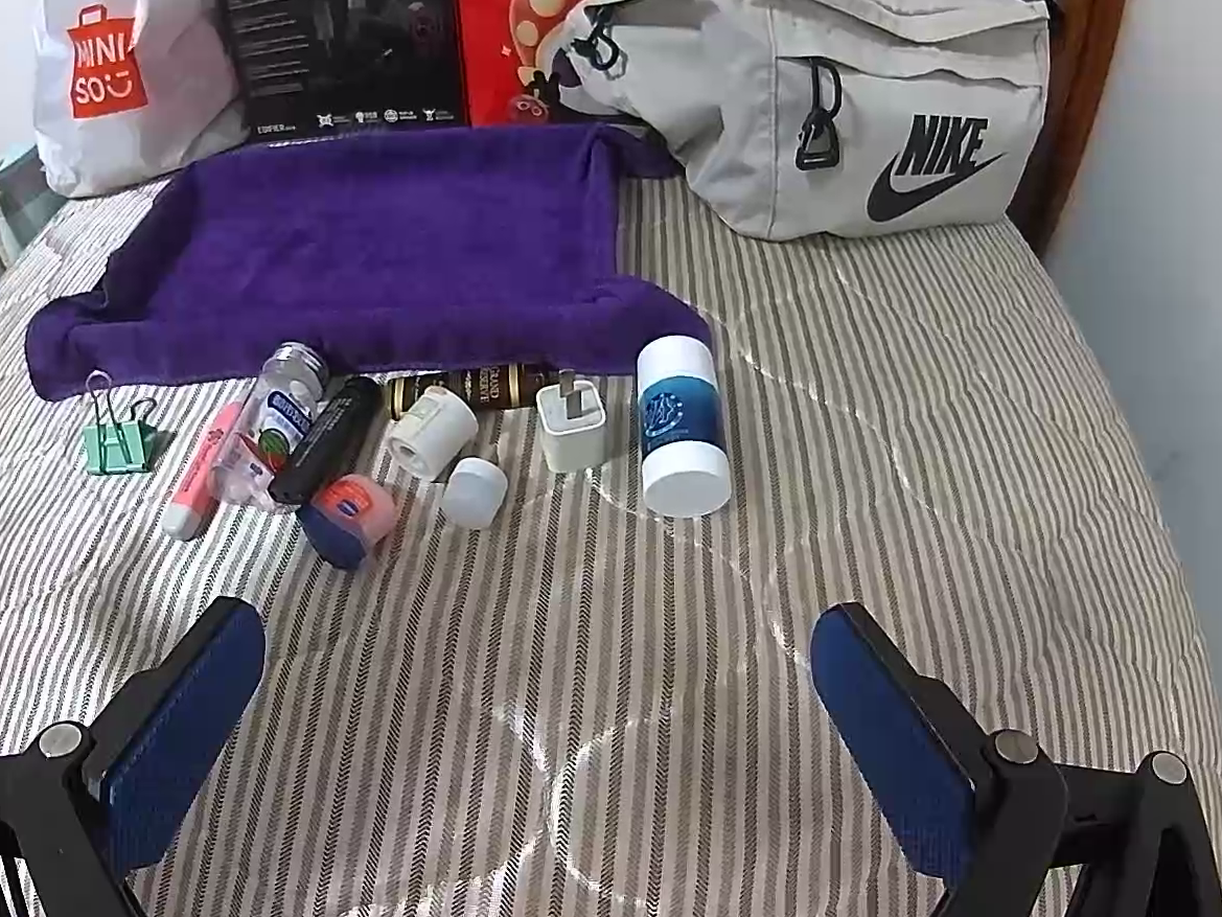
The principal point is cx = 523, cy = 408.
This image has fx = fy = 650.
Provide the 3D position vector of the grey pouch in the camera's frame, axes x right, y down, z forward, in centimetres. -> (16.6, -18.6, 31.1)
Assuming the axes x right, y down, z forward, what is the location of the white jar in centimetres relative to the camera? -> (-4.5, 0.5, 27.0)
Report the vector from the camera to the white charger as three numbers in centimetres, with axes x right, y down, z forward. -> (1.3, 0.2, 26.8)
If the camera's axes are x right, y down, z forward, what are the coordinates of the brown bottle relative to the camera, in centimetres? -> (-3.3, -1.4, 30.6)
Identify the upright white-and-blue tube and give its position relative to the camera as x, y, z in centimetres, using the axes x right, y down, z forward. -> (5.6, 0.5, 25.3)
